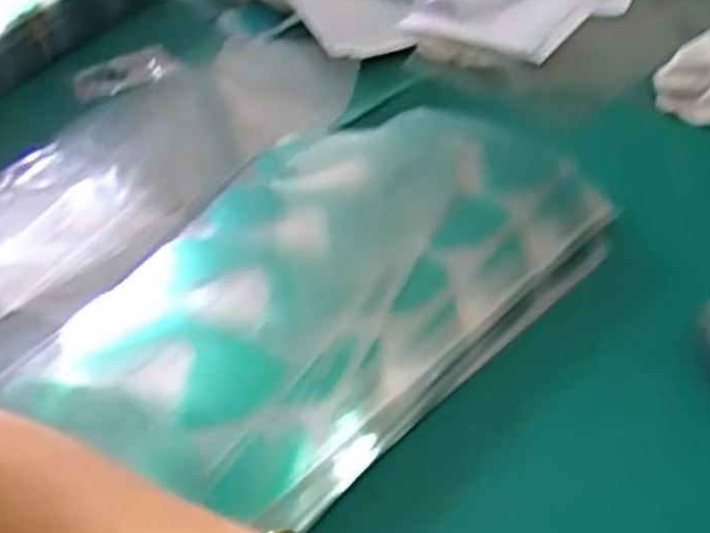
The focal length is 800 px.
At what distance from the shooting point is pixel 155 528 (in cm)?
26.2

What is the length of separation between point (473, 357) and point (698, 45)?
0.331 metres

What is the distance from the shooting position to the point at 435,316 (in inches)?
16.63

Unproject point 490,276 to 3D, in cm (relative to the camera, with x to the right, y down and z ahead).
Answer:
(7.6, 0.6, 44.2)

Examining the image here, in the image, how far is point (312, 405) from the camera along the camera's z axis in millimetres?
392

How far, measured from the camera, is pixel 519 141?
531 millimetres

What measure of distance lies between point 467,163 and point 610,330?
0.490ft

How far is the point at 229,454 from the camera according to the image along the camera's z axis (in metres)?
0.376

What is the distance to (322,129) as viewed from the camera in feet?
1.962

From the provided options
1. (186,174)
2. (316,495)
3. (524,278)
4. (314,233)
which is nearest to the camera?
(316,495)

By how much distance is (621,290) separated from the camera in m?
0.446

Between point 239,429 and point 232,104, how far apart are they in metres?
0.329

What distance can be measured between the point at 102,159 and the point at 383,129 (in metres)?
0.202

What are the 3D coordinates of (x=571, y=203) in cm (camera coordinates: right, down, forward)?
(13.2, -3.8, 47.9)

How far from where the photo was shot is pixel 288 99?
0.635 meters

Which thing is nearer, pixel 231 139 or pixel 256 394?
pixel 256 394

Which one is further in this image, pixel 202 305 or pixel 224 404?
pixel 202 305

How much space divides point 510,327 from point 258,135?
10.80 inches

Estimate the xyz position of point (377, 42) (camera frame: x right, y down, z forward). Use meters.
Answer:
(0.020, -0.183, 0.683)

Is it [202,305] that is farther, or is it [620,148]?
[620,148]

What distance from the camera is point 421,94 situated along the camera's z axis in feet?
1.997

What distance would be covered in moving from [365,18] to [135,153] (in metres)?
0.229

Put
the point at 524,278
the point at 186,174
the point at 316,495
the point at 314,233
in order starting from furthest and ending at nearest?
the point at 186,174 → the point at 314,233 → the point at 524,278 → the point at 316,495
